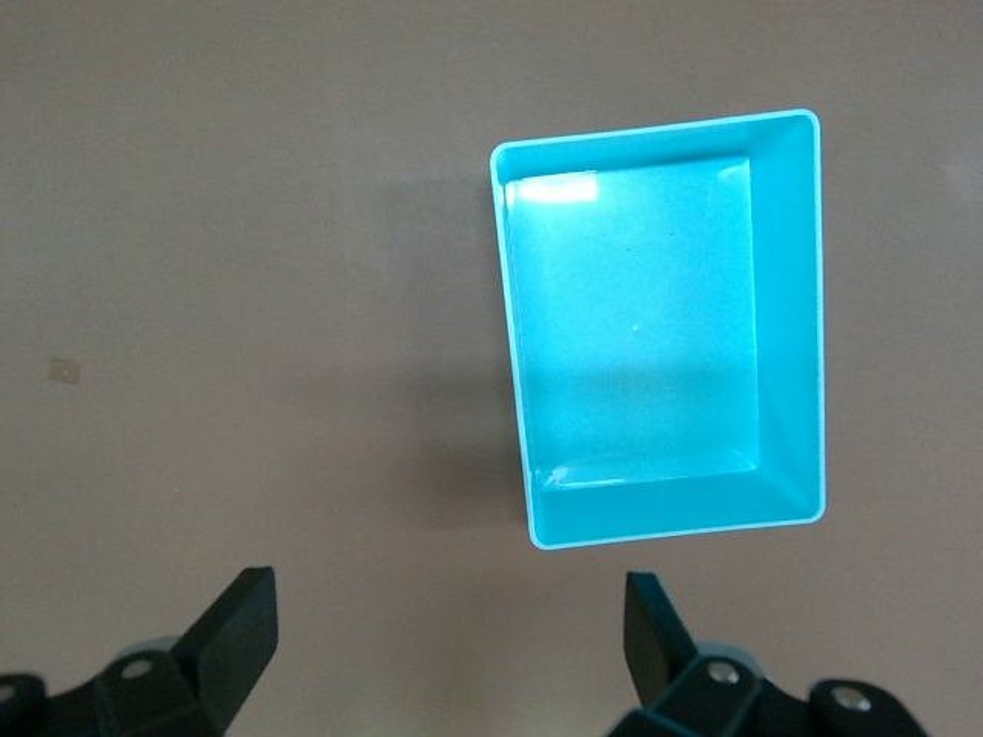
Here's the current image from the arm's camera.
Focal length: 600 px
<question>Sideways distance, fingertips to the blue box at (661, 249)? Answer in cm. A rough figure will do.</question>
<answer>17 centimetres right</answer>
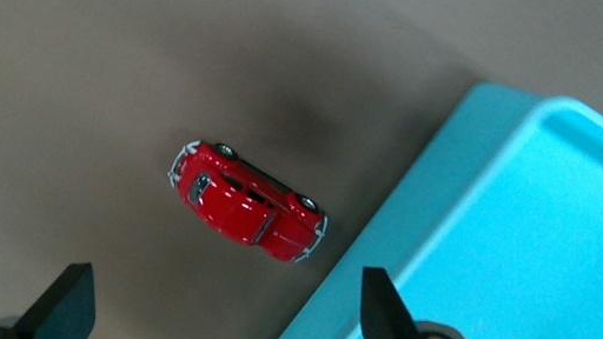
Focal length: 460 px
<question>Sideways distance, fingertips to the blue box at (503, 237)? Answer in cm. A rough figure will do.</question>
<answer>18 centimetres right</answer>
